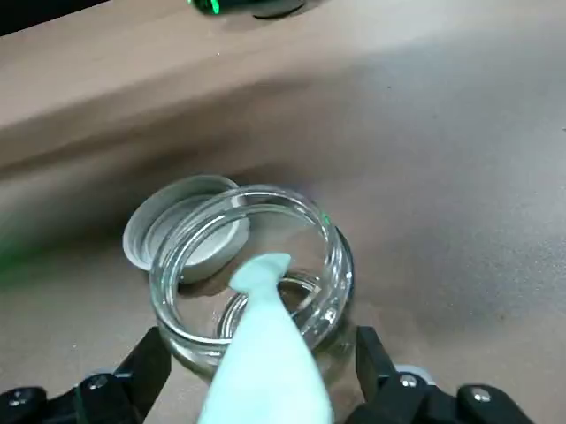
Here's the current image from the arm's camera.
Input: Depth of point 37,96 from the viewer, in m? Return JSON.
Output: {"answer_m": 0.539}
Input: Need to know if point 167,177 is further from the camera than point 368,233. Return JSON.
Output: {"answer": true}
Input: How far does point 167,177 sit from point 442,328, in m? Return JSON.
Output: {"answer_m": 0.241}
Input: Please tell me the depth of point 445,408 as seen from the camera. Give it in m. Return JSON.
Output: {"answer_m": 0.094}
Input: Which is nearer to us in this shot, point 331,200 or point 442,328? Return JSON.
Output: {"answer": "point 442,328"}
